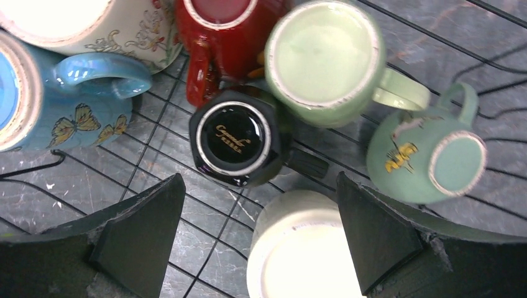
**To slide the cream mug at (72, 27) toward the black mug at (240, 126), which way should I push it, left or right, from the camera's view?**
right

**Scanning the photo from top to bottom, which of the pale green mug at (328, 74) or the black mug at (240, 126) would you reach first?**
the pale green mug

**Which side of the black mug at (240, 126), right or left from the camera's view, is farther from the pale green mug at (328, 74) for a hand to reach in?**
left

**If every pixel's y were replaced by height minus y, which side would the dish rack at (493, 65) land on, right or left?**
right

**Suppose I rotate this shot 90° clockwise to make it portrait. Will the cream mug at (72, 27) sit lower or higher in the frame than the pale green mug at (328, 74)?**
higher

